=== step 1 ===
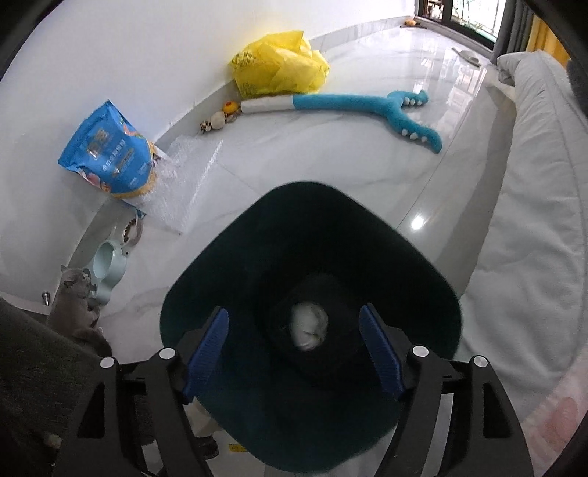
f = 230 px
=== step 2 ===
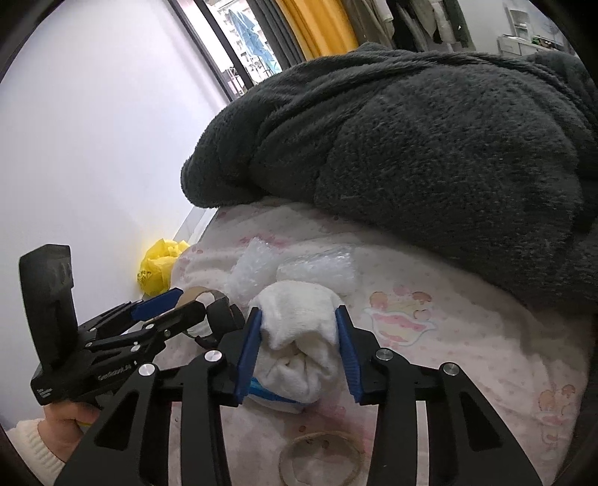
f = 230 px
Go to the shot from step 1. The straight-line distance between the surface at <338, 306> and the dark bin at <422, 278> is 22.9 cm.
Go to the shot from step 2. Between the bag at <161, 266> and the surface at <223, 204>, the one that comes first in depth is the surface at <223, 204>.
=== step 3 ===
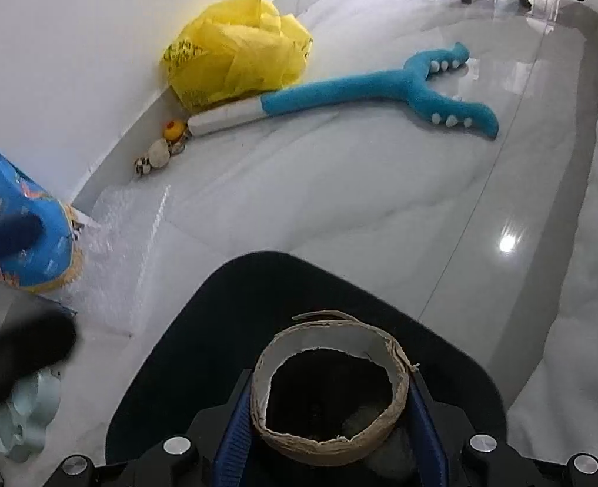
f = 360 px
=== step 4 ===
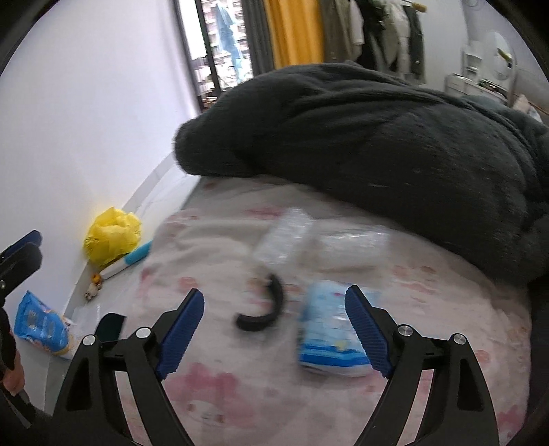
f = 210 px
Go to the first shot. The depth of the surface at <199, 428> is 36.1 cm.
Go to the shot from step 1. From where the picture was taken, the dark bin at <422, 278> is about 16.7 cm away.
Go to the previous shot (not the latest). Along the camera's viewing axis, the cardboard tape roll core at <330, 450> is 9.0 cm out.
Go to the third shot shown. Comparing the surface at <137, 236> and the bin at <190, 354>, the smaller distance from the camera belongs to the bin at <190, 354>.
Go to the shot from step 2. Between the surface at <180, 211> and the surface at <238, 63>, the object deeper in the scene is the surface at <238, 63>.
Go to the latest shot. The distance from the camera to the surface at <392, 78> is 22.6 cm.
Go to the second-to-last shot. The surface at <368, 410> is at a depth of 10.9 cm.
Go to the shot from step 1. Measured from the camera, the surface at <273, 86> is 57.6 cm away.
